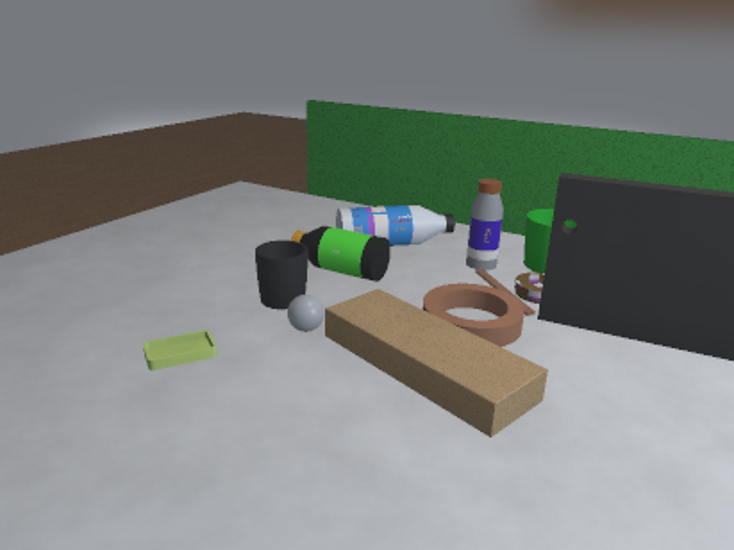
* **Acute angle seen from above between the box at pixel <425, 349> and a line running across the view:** 47°
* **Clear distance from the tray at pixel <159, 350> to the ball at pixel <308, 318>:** 8.1 cm
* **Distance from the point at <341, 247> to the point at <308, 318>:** 15.7 cm
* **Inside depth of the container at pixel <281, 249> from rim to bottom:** 6.0 cm
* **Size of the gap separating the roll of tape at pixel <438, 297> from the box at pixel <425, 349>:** 1.3 cm
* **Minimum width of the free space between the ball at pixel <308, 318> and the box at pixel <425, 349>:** 0.6 cm
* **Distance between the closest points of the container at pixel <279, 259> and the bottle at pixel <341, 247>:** 5.3 cm
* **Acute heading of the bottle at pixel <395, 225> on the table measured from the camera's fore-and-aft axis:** 77°
